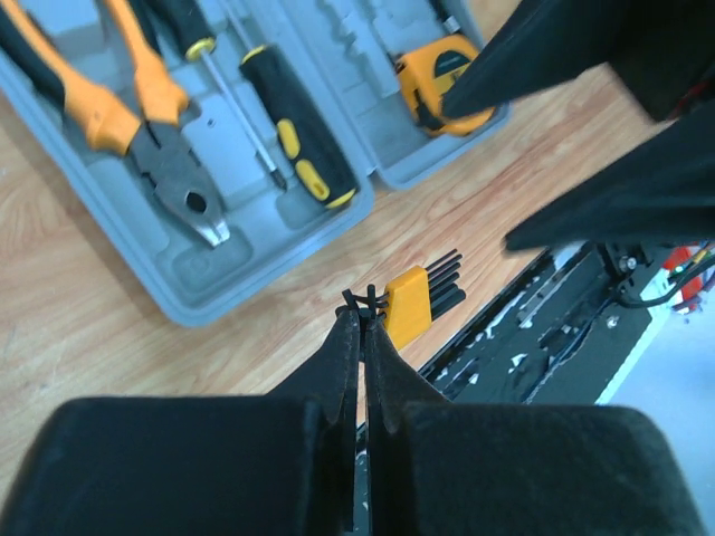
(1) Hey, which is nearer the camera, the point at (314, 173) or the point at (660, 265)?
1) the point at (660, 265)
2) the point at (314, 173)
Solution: 2) the point at (314, 173)
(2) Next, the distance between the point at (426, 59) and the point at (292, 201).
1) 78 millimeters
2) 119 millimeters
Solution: 2) 119 millimeters
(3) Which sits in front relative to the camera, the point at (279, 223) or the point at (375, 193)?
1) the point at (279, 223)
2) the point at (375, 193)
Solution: 1) the point at (279, 223)
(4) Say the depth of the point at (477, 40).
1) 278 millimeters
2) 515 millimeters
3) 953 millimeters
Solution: 1) 278 millimeters
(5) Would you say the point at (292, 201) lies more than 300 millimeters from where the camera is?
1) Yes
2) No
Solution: 2) No
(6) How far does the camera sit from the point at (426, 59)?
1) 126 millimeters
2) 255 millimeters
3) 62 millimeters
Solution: 2) 255 millimeters
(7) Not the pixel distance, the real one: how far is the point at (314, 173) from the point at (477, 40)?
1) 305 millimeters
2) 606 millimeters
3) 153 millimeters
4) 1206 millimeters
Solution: 3) 153 millimeters
